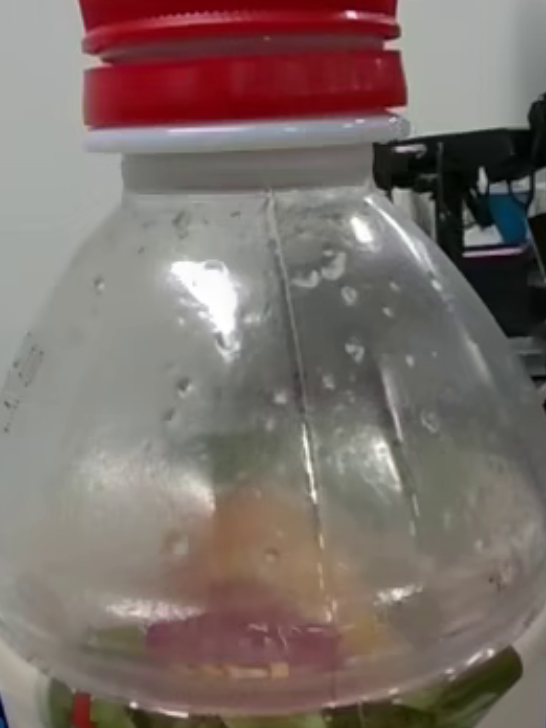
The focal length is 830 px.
How far is the point at [538, 304] from where the picture was taken in meters?
Answer:
The point at [538, 304] appears at a camera distance of 2.02 m.
From where this photo was taken, how far away is the point at [467, 168] in meters?
Answer:
Relative to the camera, the point at [467, 168] sits at a depth of 0.86 m.
Find the distance between the point at [30, 321] and the camera. [meters]
Answer:
The distance from the camera to the point at [30, 321] is 1.63 m.
Which one is closer to the lens, the point at [505, 319] or the point at [61, 195], in this image?
Answer:
Comparing the point at [505, 319] and the point at [61, 195], the smaller distance from the camera belongs to the point at [61, 195].
The point at [30, 258] or the point at [478, 262]: which one is nearer the camera?
Answer:
Of the point at [30, 258] and the point at [478, 262], the shallower in depth is the point at [30, 258].
How far is the point at [478, 262] from the point at [61, 195] in meters?
Answer:
The direct distance between the point at [478, 262] and the point at [61, 195] works out to 0.94 m.
